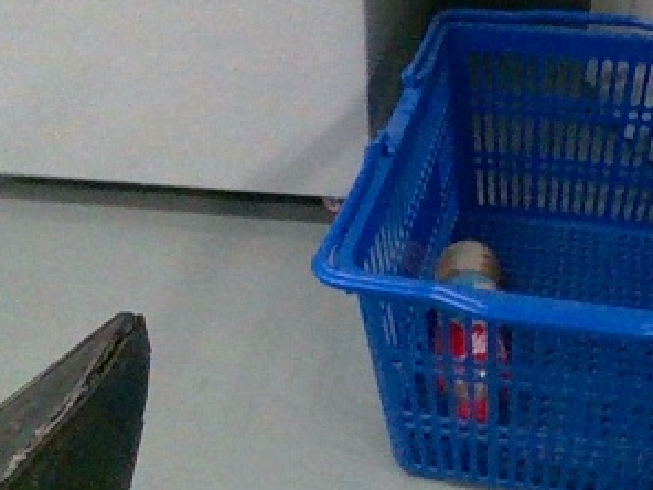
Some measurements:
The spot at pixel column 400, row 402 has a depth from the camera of 0.685 m.
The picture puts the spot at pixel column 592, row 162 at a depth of 0.903 m.
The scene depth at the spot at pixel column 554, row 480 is 0.694 m.
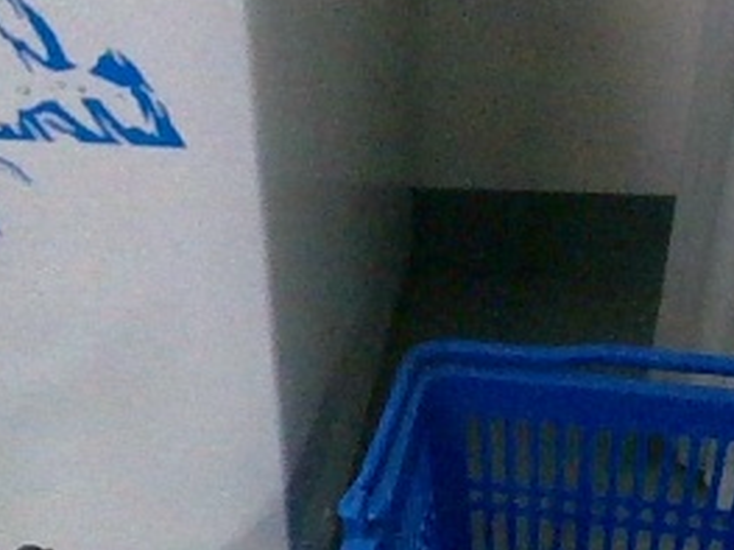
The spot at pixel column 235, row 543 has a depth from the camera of 0.658 m.
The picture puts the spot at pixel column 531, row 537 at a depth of 0.668 m.
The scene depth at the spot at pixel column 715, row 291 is 1.002 m.
